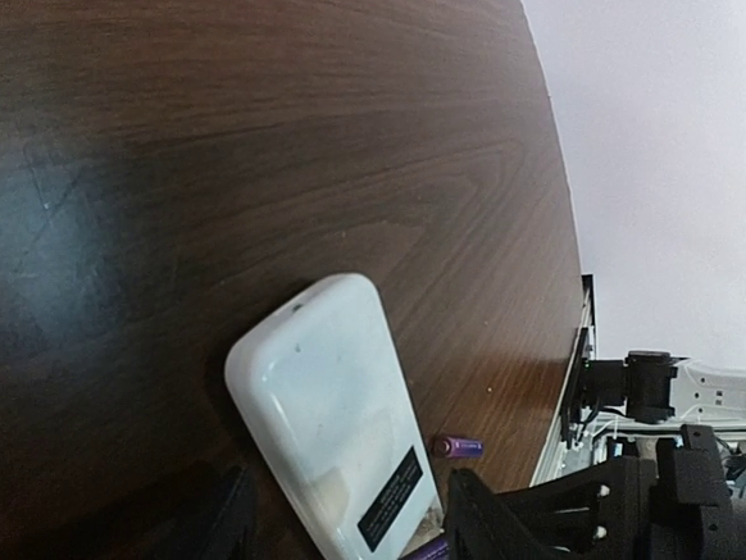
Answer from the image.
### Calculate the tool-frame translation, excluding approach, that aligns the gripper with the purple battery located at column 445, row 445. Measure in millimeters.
44 mm right, then 66 mm down.

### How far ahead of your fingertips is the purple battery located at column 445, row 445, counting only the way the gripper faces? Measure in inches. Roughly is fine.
3 in.

